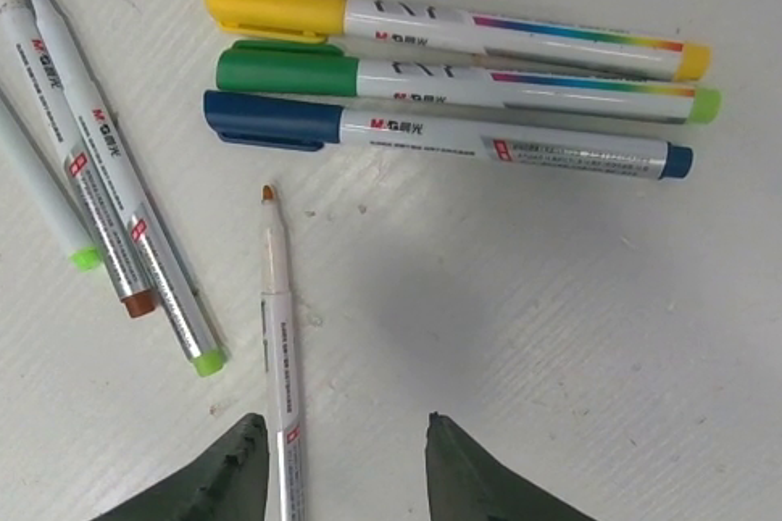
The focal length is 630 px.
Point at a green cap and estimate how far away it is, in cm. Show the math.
Pixel: (252, 66)
Edge pixels: (218, 64), (357, 70)
Apparent span = √((357 − 218)² + (70 − 64)²) = 139 px
True span ≈ 4.1 cm
Depth = focal length × true span ÷ apparent span = 630 × 4.1 ÷ 139 = 18.6 cm
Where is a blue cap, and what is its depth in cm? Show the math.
Pixel: (249, 120)
Edge pixels: (205, 115), (339, 129)
Apparent span = √((339 − 205)² + (129 − 115)²) = 135 px
True span ≈ 4.1 cm
Depth = focal length × true span ÷ apparent span = 630 × 4.1 ÷ 135 = 19.1 cm
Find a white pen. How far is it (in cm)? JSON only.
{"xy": [278, 305], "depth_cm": 20.6}
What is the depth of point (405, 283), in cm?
20.2
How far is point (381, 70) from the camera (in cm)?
17.8
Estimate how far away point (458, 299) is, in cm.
20.1
